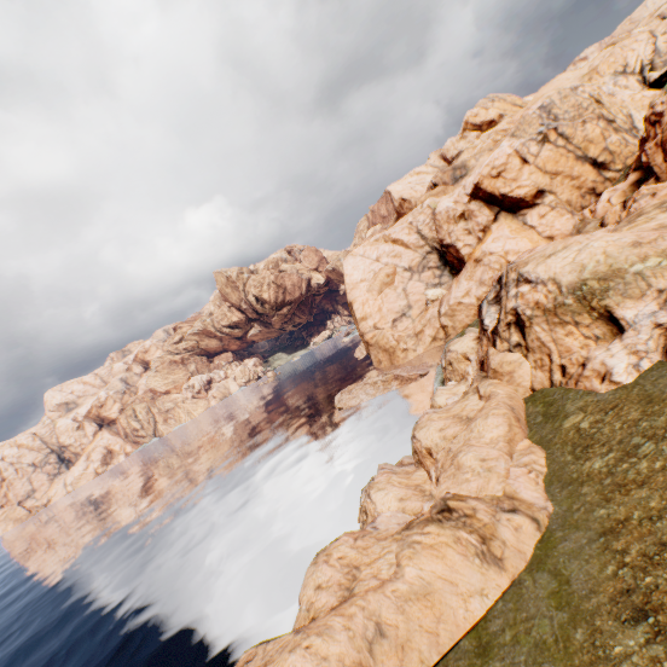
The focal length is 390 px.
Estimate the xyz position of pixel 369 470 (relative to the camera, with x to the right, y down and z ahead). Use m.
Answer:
(2.86, 11.13, 30.66)

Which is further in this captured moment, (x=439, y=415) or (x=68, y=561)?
(x=68, y=561)

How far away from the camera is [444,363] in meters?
37.0

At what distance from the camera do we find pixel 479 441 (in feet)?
63.6

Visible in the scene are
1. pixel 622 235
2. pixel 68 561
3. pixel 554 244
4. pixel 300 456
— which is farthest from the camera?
pixel 68 561

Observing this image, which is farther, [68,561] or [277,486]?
[68,561]

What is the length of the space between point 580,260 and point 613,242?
1.83 metres

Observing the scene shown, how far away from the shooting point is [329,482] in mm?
32271

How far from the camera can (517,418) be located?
20.8 m

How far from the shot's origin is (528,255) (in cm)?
2756

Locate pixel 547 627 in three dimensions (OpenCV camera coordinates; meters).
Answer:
(6.36, 8.75, 11.16)

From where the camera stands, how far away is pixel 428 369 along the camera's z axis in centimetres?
4829

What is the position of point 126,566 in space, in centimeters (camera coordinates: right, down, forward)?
(-2132, 2400, 3796)

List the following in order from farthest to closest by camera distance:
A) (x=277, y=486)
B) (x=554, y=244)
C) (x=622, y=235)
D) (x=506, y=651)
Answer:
(x=277, y=486) > (x=554, y=244) > (x=622, y=235) > (x=506, y=651)

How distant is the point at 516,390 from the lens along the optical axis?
81.4 ft

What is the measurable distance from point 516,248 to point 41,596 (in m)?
72.3

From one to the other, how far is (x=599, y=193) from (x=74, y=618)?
251 ft

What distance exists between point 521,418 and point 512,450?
323 cm

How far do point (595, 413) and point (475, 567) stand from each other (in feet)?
31.8

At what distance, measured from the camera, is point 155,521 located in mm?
47137

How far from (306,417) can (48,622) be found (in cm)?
3558

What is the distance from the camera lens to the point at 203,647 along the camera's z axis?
67.5ft

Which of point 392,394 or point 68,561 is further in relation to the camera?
point 68,561
